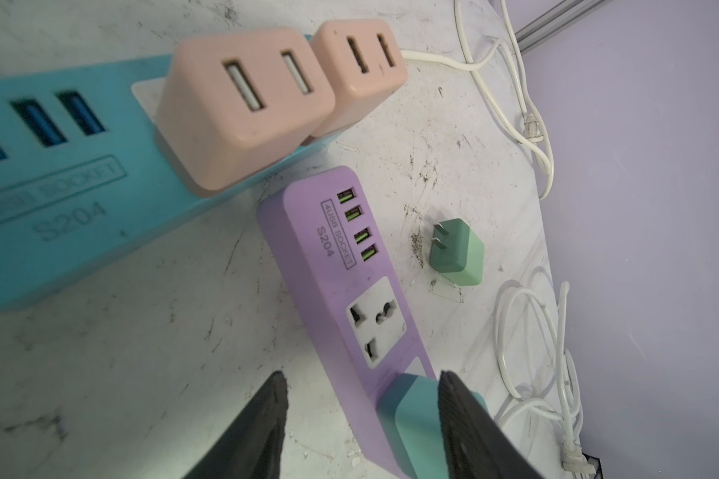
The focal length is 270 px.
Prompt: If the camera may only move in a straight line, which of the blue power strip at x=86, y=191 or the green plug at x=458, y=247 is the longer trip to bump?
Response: The green plug

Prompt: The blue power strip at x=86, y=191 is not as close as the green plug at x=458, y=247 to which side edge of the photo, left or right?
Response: Right

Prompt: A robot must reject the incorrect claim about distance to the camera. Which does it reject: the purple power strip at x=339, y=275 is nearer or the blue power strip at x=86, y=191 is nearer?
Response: The purple power strip is nearer

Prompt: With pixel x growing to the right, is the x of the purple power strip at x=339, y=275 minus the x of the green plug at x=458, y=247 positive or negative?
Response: Negative

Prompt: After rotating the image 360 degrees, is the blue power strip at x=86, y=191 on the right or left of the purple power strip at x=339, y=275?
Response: Left

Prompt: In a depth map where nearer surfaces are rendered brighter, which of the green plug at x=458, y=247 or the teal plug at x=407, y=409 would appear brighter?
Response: The teal plug

